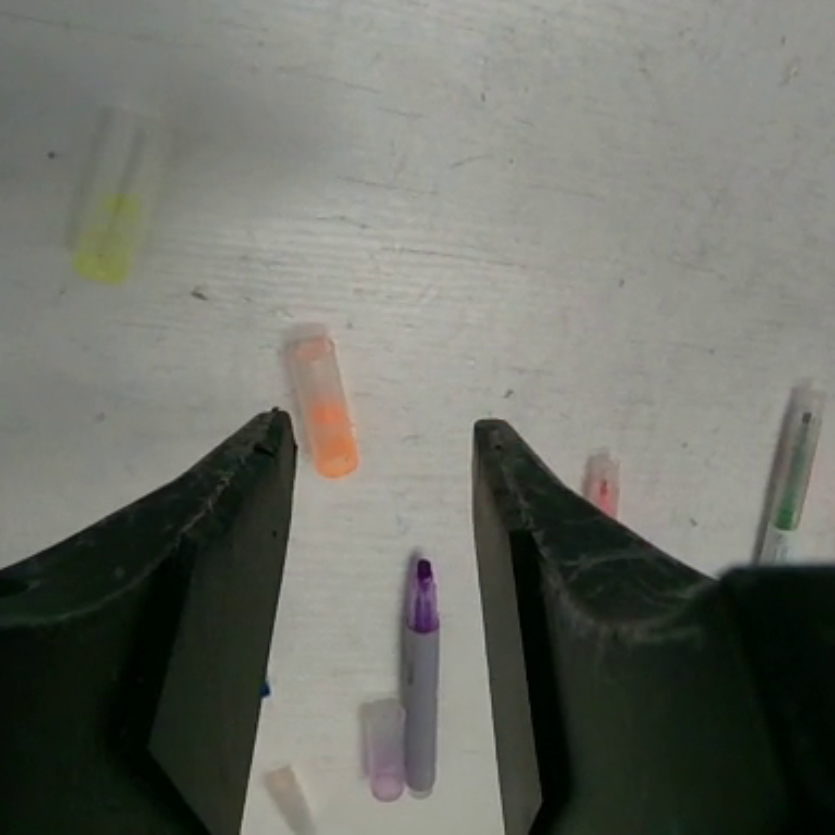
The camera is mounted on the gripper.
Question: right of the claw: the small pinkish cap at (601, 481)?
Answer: yes

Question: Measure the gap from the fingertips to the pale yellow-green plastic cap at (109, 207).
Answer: I'd put it at 0.098 m.

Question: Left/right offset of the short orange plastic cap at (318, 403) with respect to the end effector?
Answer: Close to 0.020 m to the left.

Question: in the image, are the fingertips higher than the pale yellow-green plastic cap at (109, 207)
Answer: No.

